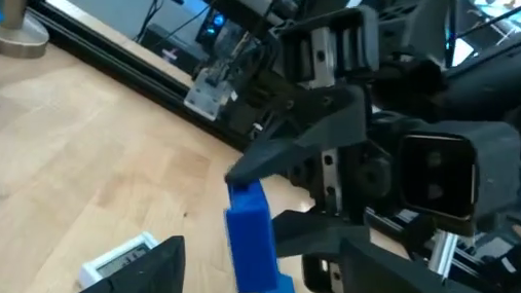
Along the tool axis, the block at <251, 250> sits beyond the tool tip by 0.022 m.
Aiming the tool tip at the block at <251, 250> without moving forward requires 0.001 m to the left and 0.014 m down.
